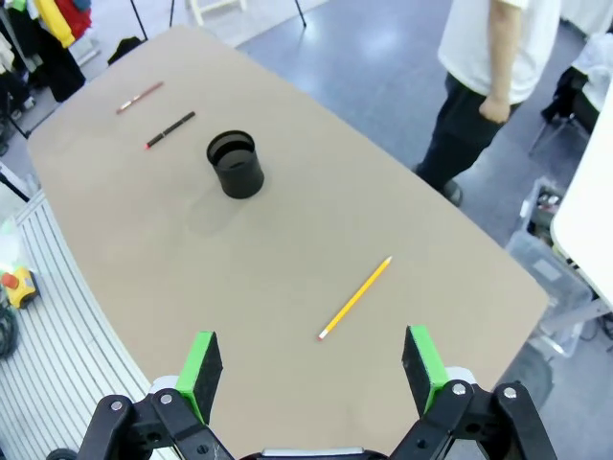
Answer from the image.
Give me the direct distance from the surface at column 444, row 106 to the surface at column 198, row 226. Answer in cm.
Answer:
86.7 cm
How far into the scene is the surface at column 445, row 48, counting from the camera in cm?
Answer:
85.4 cm
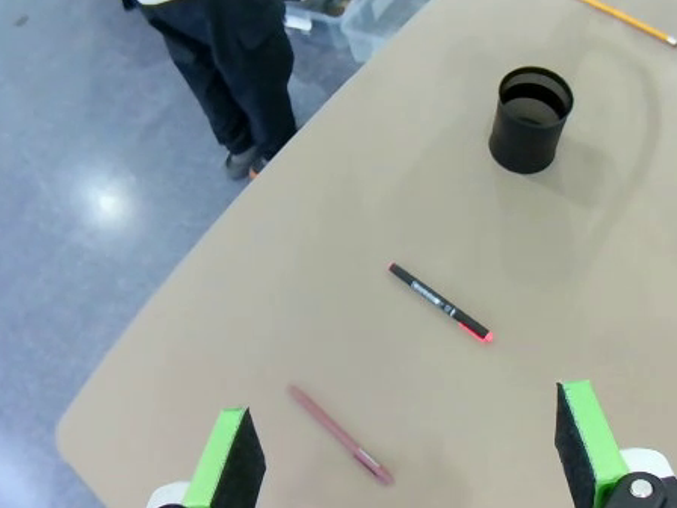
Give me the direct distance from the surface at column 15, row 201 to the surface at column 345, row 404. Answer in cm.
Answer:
195.6 cm
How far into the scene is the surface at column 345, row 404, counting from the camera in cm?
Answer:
54.9 cm
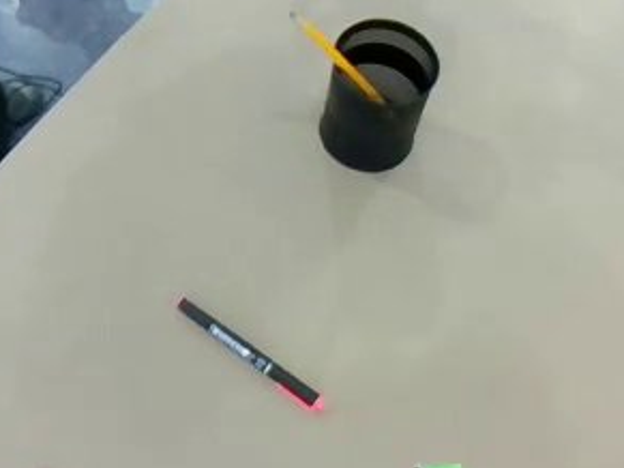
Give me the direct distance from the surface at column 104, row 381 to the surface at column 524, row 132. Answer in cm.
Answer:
42.7 cm
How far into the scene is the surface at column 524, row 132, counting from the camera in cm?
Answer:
69.3 cm
